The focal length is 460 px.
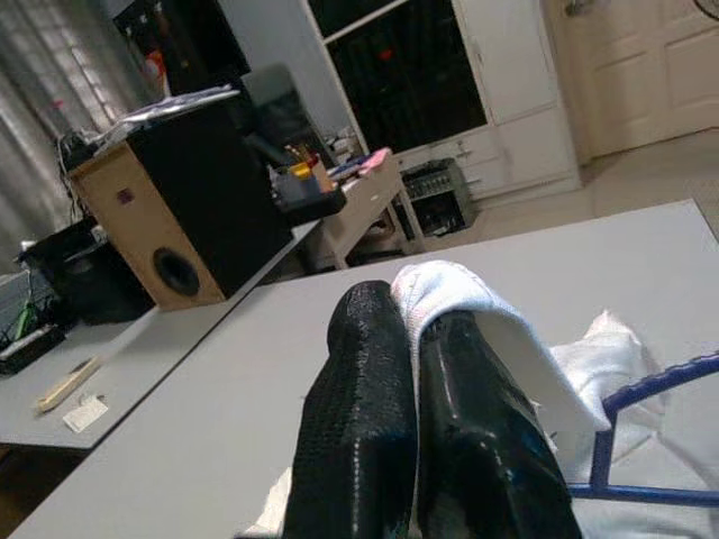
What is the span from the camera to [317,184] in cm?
127.3

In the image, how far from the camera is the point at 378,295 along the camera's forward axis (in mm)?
85

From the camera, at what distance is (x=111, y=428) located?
655mm

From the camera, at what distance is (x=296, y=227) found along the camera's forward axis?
1.174 m

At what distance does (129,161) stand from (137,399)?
431 millimetres

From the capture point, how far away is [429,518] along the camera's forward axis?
0.210ft

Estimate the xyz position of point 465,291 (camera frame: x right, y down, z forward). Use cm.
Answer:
(1.9, 0.4, 8.2)

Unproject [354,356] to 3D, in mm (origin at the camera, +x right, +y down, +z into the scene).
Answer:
(-1, 13, 70)

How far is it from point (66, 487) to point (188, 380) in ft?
0.643

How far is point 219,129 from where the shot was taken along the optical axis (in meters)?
0.953

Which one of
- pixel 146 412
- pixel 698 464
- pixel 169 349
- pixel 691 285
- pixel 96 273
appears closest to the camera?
pixel 698 464

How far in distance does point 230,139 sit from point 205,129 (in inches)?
2.59

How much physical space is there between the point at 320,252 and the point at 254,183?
0.923 ft

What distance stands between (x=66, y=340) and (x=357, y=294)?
1321mm

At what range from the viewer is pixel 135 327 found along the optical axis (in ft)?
3.314

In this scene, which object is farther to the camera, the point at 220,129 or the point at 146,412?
the point at 220,129

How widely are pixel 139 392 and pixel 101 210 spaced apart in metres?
0.434

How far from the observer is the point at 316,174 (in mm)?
1283

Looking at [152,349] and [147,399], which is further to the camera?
[152,349]

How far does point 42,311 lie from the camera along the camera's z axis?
1234mm

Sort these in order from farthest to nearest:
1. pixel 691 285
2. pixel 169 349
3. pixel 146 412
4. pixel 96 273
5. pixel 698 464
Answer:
pixel 96 273, pixel 169 349, pixel 146 412, pixel 691 285, pixel 698 464

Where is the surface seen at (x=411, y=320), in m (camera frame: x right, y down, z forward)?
(0.009, 0.009, 0.079)

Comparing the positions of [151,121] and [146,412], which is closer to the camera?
[146,412]
